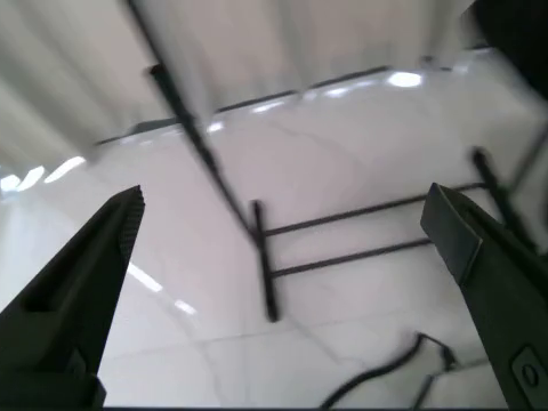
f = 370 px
Range to the point at (188, 86)? Report lengths in cm.
Answer: Its depth is about 133.6 cm.
Estimate how far the point at (405, 19) lies from the point at (224, 391) in the physical scene. Report lengths in cm.
Answer: Close to 131.0 cm.
At what distance from the camera does the point at (397, 308) appear? Report lengths in cm.
Answer: Roughly 102.5 cm.
Using depth, how far is the point at (397, 308) from the point at (370, 139)? Report lengths in cm.
Answer: The distance is about 59.8 cm.
i need the depth for the point at (370, 139)
Report lengths in cm.
Answer: It's about 133.1 cm away.
Give me the direct distance from the point at (275, 315) to the point at (188, 86). Report lengths in cm.
Answer: Approximately 85.9 cm.
Depth of the point at (224, 391) from the viewer? Report lengths in cm.
Answer: Roughly 99.4 cm from the viewpoint.
